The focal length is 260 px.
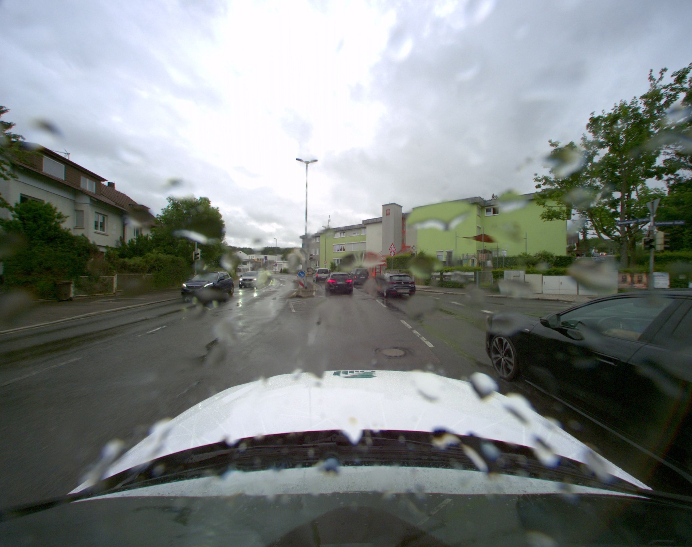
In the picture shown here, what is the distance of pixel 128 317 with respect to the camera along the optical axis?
9.27m

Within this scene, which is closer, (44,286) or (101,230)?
(44,286)

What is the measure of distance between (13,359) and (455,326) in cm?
1784

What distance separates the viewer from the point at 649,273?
13.7 metres

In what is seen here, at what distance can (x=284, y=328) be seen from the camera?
7006mm

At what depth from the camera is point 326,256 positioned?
61288 mm

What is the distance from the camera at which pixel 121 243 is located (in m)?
22.3

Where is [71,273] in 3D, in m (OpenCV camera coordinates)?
(-13.91, 0.08, 12.90)

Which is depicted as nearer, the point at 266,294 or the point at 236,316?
the point at 236,316

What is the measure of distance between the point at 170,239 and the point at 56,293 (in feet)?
40.0

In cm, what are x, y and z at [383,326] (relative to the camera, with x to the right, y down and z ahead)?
(91, 153, 732)

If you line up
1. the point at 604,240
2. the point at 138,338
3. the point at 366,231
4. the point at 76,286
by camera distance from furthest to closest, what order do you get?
the point at 366,231, the point at 604,240, the point at 76,286, the point at 138,338

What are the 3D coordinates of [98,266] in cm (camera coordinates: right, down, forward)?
(-1406, -28, 1441)

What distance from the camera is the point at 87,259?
13.7 metres

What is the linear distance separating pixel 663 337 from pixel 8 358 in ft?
63.2

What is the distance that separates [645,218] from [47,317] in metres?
24.2

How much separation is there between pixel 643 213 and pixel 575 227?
623 centimetres

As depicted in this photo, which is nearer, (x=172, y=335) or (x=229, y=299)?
(x=172, y=335)

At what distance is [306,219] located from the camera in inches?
813

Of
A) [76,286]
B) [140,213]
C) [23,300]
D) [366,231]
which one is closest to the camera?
[23,300]

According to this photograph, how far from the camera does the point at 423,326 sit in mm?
7357

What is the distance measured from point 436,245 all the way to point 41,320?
38.2 m

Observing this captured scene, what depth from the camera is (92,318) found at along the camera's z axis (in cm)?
890
